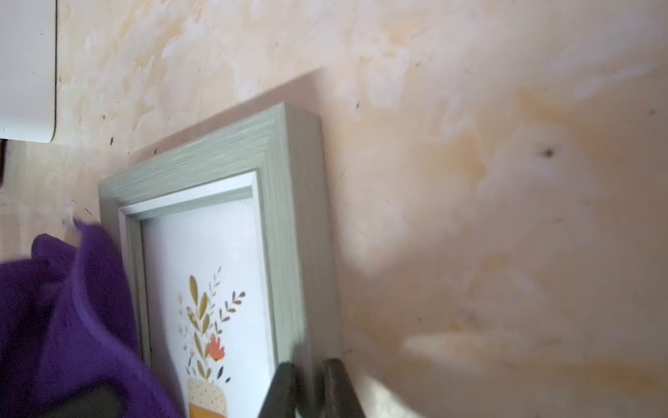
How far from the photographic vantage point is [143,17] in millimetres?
174

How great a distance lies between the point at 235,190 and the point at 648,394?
0.395 feet

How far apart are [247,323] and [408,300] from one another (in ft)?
0.219

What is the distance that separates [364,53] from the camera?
10.2 cm

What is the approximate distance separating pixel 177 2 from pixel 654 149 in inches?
7.69

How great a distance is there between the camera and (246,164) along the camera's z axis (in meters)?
0.107

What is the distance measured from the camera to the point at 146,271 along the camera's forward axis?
0.525ft

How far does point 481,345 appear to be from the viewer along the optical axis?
0.277ft

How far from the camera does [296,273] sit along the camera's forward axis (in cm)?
9.6

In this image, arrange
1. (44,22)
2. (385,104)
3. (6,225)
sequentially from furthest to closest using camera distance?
1. (6,225)
2. (44,22)
3. (385,104)

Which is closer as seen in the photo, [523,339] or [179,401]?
[523,339]

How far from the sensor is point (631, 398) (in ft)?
0.231

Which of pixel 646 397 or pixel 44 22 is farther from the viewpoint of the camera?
pixel 44 22

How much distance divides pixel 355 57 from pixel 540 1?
0.049 m

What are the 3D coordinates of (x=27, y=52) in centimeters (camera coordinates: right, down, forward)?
(-26.6, -12.7, 23.8)

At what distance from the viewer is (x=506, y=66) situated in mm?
83

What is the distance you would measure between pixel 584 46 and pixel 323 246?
81 millimetres

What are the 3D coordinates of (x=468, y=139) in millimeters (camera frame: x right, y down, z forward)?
(36, -17, 87)

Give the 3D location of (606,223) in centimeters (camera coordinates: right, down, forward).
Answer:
(6.0, 0.3, 7.3)

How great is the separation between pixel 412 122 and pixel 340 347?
7.2cm

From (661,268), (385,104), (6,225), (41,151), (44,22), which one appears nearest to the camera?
(661,268)

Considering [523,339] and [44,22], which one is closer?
[523,339]

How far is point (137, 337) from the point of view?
152mm
